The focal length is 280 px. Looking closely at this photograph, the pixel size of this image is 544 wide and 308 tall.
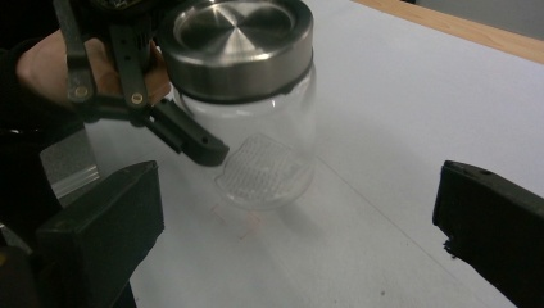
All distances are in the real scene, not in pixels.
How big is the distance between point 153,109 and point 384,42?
38.9 centimetres

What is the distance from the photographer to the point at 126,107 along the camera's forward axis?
128 mm

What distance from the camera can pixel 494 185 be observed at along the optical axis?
0.072 metres

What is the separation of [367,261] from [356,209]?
4.5 cm

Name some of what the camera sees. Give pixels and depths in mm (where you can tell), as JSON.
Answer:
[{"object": "lid", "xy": [238, 44]}, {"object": "sheet", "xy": [397, 148], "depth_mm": 282}, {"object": "glass jar", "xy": [267, 150]}]

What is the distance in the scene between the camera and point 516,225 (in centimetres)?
6.5

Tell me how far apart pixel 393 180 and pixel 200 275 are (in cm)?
18.7

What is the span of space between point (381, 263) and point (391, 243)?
0.019m

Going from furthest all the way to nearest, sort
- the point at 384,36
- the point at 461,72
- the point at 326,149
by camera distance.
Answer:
1. the point at 384,36
2. the point at 461,72
3. the point at 326,149

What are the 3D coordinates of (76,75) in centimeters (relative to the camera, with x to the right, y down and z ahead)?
(-8.5, -3.4, 12.1)

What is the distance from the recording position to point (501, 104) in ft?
1.000

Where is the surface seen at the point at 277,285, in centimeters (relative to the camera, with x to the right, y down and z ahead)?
(0.5, 9.9, 21.0)

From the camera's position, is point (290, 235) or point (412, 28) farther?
point (412, 28)

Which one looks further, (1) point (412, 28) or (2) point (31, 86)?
(1) point (412, 28)

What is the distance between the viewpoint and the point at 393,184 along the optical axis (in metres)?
0.255

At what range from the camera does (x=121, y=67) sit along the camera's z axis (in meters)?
0.132

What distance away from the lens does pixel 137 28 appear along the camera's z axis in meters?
0.147

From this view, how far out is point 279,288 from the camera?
0.683 ft
